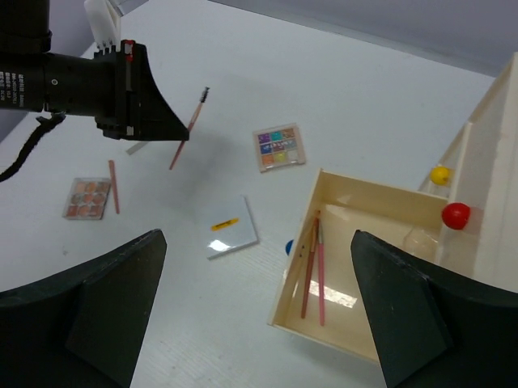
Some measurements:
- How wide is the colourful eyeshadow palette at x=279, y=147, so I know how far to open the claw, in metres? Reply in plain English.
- For the colourful eyeshadow palette at x=279, y=147, the width is 0.071 m.
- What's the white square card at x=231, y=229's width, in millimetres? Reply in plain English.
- Width-wise, the white square card at x=231, y=229 comes in at 71 mm.
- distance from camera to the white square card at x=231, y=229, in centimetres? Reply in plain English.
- The white square card at x=231, y=229 lies at roughly 44.9 cm from the camera.
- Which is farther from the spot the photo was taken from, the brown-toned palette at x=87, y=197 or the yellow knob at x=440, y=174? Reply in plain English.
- Of the pair the brown-toned palette at x=87, y=197 and the yellow knob at x=440, y=174, the one farther out is the brown-toned palette.
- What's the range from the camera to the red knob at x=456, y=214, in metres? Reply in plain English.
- In this image, the depth of the red knob at x=456, y=214 is roughly 0.217 m.
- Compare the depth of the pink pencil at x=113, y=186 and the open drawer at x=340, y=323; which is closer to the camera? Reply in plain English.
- Depth-wise, of the pink pencil at x=113, y=186 and the open drawer at x=340, y=323, the nearer is the open drawer.
